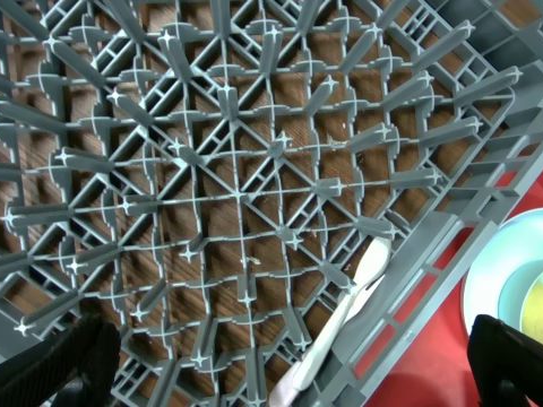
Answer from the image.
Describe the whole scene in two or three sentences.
A grey plastic rack with rows of upright pegs sits on a wood-grain surface, with white utensil-like items lying near its edge. To the right, light blue round dishware, with something yellow in it, rests on a red surface. Black gripper fingers show at the lower left and lower right.

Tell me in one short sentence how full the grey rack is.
The grey rack is nearly empty.

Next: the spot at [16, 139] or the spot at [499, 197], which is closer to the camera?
the spot at [499, 197]

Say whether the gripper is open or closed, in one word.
Open

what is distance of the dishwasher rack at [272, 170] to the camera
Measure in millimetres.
about 344 mm

